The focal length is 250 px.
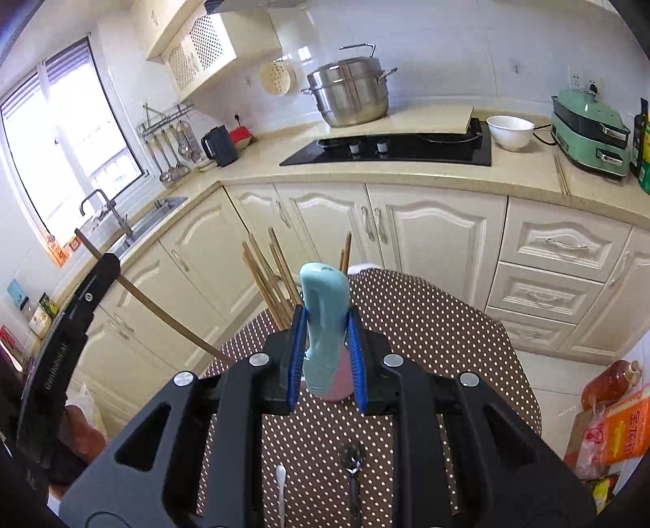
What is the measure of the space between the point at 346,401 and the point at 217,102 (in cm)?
199.4

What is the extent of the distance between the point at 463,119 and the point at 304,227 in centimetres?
74.7

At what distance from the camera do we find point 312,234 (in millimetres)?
1065

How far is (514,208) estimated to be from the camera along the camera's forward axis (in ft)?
1.59

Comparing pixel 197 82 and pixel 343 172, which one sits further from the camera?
pixel 197 82

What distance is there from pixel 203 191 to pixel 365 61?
0.93 m

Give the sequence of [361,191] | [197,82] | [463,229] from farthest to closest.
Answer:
[197,82] → [361,191] → [463,229]

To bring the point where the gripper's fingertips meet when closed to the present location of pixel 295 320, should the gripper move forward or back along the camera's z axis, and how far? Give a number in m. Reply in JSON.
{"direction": "back", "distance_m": 0.026}

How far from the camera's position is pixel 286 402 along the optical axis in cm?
6.2

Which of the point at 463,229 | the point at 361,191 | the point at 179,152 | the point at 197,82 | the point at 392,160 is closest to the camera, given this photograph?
the point at 463,229

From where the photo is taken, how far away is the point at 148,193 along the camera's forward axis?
133.5 cm

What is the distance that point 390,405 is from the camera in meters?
0.06

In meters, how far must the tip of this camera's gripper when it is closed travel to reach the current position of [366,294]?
0.35

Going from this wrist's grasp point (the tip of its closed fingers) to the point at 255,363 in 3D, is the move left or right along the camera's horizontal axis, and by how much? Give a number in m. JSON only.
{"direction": "left", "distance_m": 0.025}

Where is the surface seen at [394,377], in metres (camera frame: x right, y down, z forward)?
(0.021, 0.040, 0.070)

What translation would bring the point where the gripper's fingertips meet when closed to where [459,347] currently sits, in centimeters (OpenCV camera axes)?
(20.2, 11.3, 19.6)

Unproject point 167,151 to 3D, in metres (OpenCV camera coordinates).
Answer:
(-1.082, -0.669, 1.352)

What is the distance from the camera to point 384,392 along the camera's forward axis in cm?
6.5

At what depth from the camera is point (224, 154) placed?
130.3cm

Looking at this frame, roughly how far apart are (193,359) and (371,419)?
4.164 ft

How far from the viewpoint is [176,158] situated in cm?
141.4

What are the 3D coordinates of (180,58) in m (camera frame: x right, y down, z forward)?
(-0.911, -1.200, 1.011)

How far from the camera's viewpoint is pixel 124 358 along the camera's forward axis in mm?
841

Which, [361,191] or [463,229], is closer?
[463,229]

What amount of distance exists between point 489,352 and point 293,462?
332 millimetres

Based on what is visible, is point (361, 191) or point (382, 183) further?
point (361, 191)

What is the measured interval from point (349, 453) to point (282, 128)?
65.27 inches
